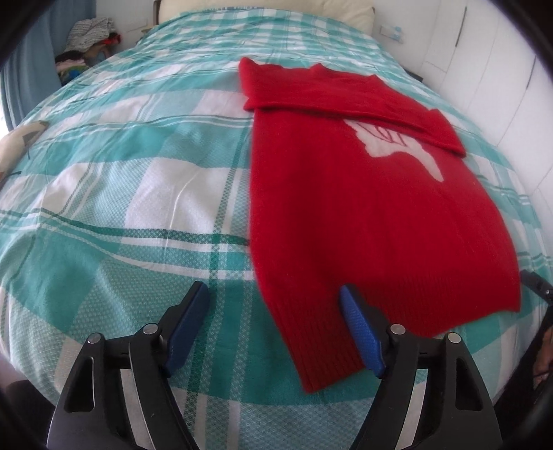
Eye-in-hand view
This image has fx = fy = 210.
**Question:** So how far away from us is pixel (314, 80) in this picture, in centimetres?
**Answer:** 31.4 centimetres.

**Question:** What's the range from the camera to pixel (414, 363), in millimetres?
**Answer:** Roughly 48 millimetres from the viewpoint.

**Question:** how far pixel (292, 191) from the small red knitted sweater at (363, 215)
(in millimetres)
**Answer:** The distance is about 54 millimetres.

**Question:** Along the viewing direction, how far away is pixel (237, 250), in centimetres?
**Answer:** Pixel (237, 250) sits about 12.4 centimetres away.

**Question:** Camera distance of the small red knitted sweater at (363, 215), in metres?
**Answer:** Its depth is about 0.145 metres.

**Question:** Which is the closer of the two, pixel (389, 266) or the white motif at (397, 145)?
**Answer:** It's pixel (389, 266).

